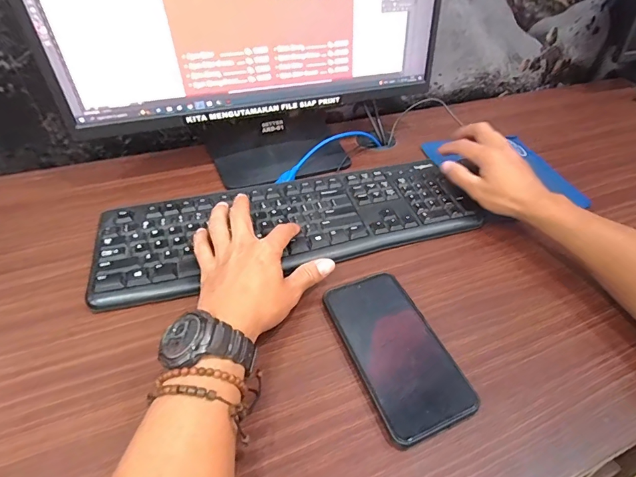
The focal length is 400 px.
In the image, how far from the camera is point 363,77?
58.5cm

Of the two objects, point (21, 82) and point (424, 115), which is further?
point (424, 115)

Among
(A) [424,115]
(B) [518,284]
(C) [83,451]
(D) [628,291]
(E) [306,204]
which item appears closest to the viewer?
(C) [83,451]

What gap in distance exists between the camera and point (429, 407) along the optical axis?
31.4cm

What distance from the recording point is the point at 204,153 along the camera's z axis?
638mm

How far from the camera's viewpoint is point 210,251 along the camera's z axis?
404 mm

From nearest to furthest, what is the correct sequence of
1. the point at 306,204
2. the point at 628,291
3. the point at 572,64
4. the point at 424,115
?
the point at 628,291 < the point at 306,204 < the point at 424,115 < the point at 572,64

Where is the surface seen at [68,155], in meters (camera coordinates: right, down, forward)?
(-0.367, -0.123, 0.643)

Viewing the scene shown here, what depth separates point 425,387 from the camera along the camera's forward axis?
326 millimetres

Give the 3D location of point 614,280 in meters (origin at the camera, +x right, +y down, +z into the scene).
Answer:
(0.290, 0.042, 0.361)

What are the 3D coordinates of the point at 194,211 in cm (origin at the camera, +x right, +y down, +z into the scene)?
(-14.4, -3.2, 49.7)

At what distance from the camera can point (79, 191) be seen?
1.849 ft

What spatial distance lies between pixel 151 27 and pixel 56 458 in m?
0.429

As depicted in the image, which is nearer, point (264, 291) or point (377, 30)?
point (264, 291)

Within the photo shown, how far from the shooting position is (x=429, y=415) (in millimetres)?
310

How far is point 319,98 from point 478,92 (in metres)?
0.415

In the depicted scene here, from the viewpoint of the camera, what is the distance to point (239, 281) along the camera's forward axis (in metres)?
0.350

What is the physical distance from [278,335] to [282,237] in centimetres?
9.4

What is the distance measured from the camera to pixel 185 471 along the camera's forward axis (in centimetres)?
23.8

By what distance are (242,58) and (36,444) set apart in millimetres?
443

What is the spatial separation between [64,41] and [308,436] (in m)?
0.469

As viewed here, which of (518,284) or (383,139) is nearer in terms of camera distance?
(518,284)

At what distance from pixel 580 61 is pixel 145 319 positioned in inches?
40.32
